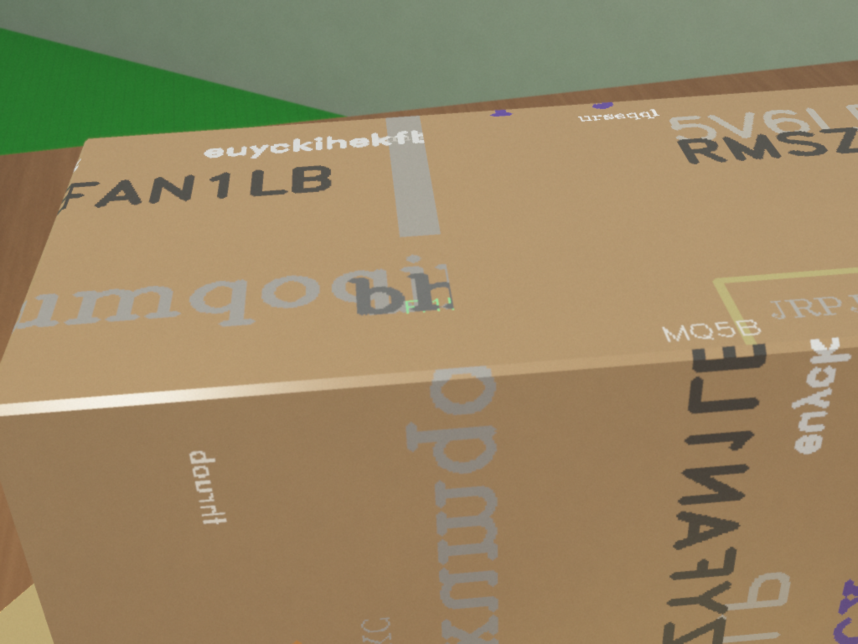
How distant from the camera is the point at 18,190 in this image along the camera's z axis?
18.64 inches

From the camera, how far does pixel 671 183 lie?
0.15 metres

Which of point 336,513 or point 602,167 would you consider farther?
point 602,167

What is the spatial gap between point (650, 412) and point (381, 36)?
2.38 metres

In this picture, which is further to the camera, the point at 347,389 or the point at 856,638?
the point at 856,638

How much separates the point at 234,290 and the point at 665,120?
0.07 m

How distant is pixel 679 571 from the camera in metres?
0.13

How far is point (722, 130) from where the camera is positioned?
159 mm

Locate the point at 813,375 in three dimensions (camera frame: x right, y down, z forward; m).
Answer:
(0.040, 0.005, 0.120)

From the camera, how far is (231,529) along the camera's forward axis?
12.5 cm

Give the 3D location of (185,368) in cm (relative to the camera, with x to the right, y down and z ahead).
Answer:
(-2.5, 0.5, 11.8)

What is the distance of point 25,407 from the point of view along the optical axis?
115 mm

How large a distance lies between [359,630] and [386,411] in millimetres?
32

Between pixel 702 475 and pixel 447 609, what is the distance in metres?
0.03

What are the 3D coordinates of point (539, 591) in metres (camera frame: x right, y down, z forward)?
(0.013, 0.031, 0.134)

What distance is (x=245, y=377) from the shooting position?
4.59 inches

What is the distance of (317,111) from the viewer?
261.5cm

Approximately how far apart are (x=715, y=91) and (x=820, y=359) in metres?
0.43

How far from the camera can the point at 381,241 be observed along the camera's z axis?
5.43 inches

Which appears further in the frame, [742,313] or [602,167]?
[602,167]
